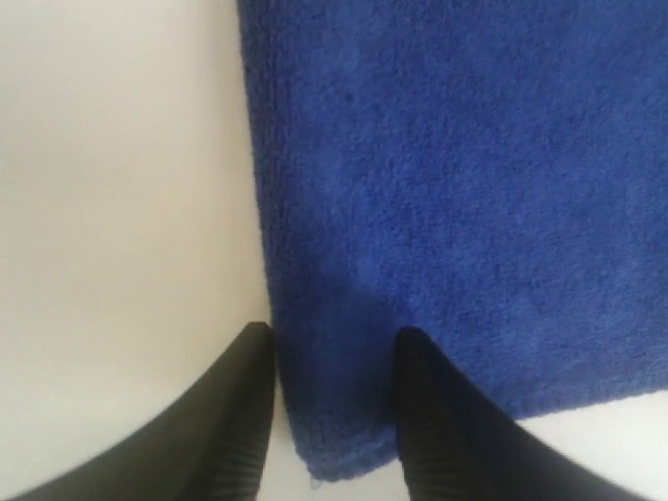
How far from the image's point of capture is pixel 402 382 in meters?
0.105

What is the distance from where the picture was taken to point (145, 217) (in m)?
0.115

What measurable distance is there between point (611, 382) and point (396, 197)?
0.272 ft

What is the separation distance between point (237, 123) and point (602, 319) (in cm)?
10.8

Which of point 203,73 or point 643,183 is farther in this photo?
point 643,183

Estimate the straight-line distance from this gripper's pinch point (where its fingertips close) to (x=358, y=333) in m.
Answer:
0.010

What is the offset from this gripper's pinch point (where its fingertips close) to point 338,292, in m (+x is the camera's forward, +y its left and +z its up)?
(0.000, -0.002, 0.017)

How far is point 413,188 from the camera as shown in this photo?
4.77 inches

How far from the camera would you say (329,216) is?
116 mm

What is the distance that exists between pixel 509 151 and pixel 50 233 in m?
0.107

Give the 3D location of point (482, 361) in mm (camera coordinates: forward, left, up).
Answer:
(133, -39, -34)

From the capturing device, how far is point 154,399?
121mm

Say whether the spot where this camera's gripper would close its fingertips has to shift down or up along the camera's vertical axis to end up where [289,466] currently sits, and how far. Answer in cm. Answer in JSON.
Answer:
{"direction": "down", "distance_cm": 2.8}

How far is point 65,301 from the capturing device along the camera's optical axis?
0.374ft

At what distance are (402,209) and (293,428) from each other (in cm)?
5.9

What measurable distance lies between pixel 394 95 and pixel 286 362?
67 millimetres

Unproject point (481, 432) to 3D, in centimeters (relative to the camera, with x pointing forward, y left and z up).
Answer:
(7.6, -2.2, -3.0)

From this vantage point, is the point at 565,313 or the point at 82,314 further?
the point at 565,313

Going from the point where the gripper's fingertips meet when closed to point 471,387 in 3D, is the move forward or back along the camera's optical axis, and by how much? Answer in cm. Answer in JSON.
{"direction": "back", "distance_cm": 3.0}

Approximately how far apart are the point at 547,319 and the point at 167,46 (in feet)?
0.375

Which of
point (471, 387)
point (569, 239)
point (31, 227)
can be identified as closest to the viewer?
point (471, 387)

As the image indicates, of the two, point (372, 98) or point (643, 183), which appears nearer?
point (372, 98)

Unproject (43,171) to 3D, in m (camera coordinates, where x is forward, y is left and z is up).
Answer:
(0.110, 0.061, 0.012)

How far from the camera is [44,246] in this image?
0.112m

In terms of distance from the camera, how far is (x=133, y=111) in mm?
112

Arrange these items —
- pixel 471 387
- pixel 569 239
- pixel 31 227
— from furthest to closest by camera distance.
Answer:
1. pixel 569 239
2. pixel 31 227
3. pixel 471 387

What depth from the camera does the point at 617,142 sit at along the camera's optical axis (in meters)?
0.132
